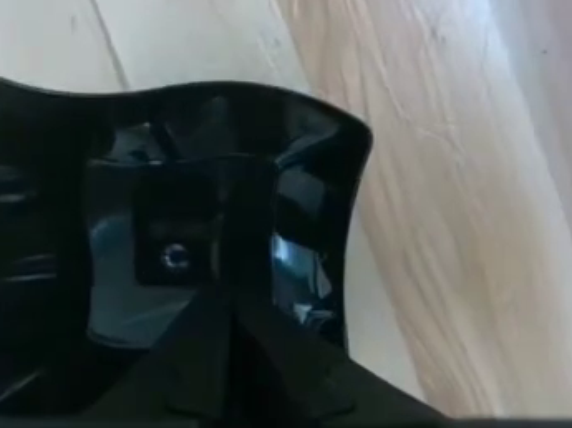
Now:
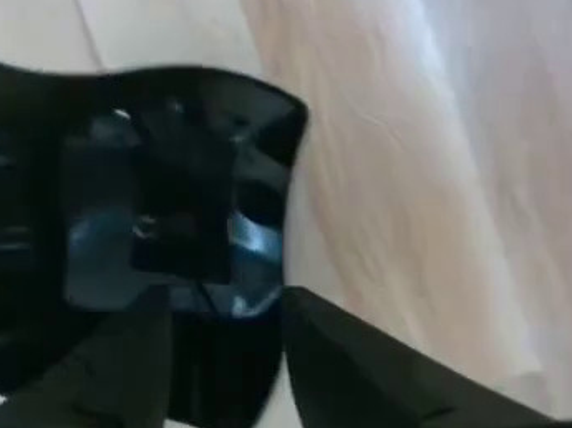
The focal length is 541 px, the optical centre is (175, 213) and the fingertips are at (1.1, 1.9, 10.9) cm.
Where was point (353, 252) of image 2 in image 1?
[408, 275]
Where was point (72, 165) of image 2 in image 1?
[95, 188]
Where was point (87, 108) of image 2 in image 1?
[109, 128]
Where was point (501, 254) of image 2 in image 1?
out of view
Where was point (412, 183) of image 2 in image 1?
[476, 200]
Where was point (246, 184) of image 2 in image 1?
[290, 206]
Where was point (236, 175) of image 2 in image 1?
[278, 195]
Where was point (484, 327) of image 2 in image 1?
[562, 363]
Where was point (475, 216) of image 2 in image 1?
[550, 237]
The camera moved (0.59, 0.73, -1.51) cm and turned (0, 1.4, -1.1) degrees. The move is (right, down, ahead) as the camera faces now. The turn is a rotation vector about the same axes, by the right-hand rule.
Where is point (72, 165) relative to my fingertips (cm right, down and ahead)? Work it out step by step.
In image 1: (95, 188)
Lens distortion: small
With the camera's turn undone = (95, 188) rotated by (0, -1.4, 1.1) degrees = (82, 186)
Parallax in y = 186 − 165 = 21 px
Pixels from centre = 186 − 213 = -27 px
Depth = (focal length × move down − pixels from centre × move ahead) ÷ parallax = (541 × 0.73 − (-27) × (-1.51)) ÷ 21 = (394.93 − 40.77) ÷ 21 = 354.16 ÷ 21 = 16.9 cm
Right of the camera = (x − centre x) × depth ÷ focal length = (72 − 175) × 16.9 ÷ 541 = -3.2 cm
Down from the camera = (y − centre y) × depth ÷ focal length = (165 − 213) × 16.9 ÷ 541 = -1.5 cm
From the fingertips = (right, down, depth) − fingertips = (-3.2, -1.5, 16.9) − (1.1, 1.9, 10.9) = (-4.3, -3.4, 6.0) cm
Is that point where the fingertips would close? no
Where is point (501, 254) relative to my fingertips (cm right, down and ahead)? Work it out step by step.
In image 1: out of view, so can't triangulate
Depth ≈ 14.7 cm
Right of the camera = (x − centre x) × depth ÷ focal length = (501 − 175) × 14.7 ÷ 541 = 8.9 cm
Down from the camera = (y − centre y) × depth ÷ focal length = (254 − 213) × 14.7 ÷ 541 = 1.1 cm
From the fingertips = (right, down, depth) − fingertips = (8.9, 1.1, 14.7) − (1.1, 1.9, 10.9) = (7.8, -0.8, 3.8) cm
Is that point where the fingertips would close? no
